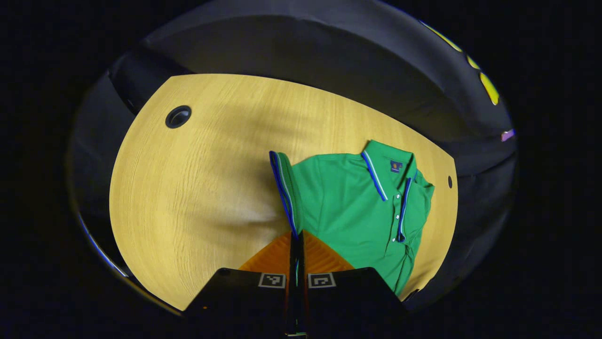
- the spot at pixel (x=241, y=121) distance from viewpoint: 21.1 centimeters
- estimated depth of the spot at pixel (x=320, y=62): 19.5 centimeters
- the spot at pixel (x=378, y=264) range from camera: 19.4 centimeters
- distance the spot at pixel (x=207, y=137) to the spot at pixel (x=326, y=121): 20.1 centimeters
- camera range to the spot at pixel (x=427, y=176): 29.4 centimeters
- the spot at pixel (x=326, y=121) range from camera: 25.1 centimeters
